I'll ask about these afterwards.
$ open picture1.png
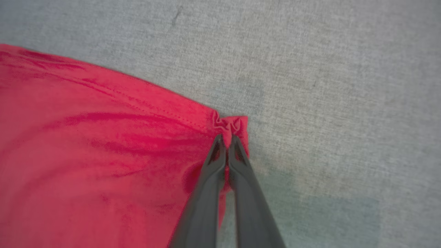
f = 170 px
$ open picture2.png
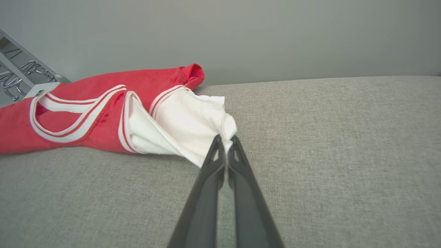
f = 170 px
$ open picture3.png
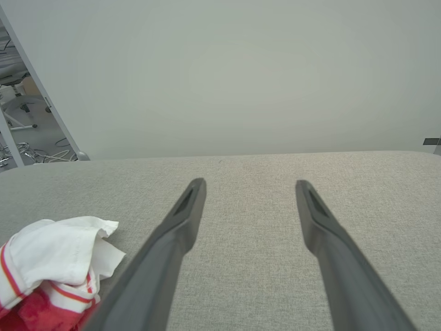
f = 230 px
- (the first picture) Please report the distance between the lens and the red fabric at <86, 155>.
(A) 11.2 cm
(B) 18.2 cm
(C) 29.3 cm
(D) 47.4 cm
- A
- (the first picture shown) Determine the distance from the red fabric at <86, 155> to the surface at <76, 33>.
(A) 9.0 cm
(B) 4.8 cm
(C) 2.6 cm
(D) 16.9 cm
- A
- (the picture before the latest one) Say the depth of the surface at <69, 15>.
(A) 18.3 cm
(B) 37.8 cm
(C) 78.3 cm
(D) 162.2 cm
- B
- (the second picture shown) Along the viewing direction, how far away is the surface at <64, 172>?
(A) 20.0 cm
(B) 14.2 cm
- A
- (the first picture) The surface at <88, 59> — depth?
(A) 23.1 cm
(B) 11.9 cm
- B
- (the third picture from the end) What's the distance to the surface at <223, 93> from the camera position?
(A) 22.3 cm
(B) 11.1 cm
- B
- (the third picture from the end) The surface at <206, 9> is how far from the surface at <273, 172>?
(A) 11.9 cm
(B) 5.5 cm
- A
